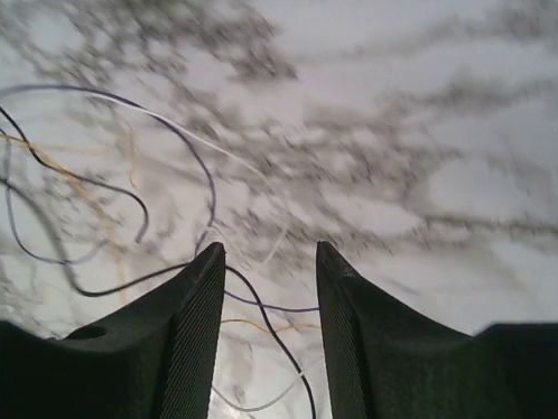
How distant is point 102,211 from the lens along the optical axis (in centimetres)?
43.5

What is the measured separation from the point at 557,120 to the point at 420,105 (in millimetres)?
91

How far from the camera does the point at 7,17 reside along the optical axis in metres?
0.575

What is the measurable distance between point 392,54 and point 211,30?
18.5 centimetres

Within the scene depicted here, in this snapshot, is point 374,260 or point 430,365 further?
point 374,260

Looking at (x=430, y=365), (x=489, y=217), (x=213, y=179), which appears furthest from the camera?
(x=213, y=179)

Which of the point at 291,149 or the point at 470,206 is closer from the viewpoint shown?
the point at 470,206

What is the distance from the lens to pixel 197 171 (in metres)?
0.400

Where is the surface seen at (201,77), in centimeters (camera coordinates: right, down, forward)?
(-7.5, -12.7, 42.2)

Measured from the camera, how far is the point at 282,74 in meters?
0.387

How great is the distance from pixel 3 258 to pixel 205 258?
1.475 ft

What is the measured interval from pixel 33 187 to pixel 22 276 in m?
0.098

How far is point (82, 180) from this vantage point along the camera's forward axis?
45.6cm

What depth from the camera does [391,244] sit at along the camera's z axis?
0.320m

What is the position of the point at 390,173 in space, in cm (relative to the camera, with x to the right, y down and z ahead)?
(8.4, -2.7, 33.1)

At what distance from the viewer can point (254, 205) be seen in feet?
1.215

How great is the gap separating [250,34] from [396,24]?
135 mm

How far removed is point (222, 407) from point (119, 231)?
0.619 feet

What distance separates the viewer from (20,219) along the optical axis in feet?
1.580

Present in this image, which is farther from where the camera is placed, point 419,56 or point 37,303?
point 37,303

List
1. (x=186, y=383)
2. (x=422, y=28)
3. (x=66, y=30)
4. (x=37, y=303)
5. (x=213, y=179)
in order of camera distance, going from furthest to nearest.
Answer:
(x=66, y=30) → (x=37, y=303) → (x=213, y=179) → (x=422, y=28) → (x=186, y=383)

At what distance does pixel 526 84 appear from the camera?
0.307 metres

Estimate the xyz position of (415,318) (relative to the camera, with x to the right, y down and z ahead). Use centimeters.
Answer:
(2.7, 2.2, 8.8)
